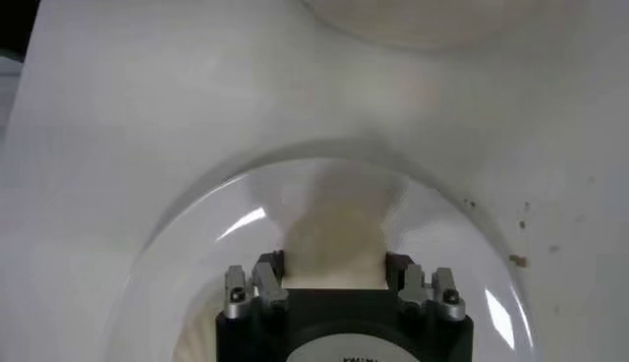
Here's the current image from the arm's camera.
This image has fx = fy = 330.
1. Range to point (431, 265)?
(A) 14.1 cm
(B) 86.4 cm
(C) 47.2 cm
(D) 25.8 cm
(D) 25.8 cm
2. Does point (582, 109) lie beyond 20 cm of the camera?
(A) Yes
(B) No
(A) Yes
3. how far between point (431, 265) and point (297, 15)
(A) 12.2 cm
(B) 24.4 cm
(B) 24.4 cm
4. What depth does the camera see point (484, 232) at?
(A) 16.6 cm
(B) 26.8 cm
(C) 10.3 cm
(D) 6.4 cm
(B) 26.8 cm
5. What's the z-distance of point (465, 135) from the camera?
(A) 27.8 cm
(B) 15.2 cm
(A) 27.8 cm
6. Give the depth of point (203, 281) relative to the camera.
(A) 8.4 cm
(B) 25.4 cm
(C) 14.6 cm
(B) 25.4 cm
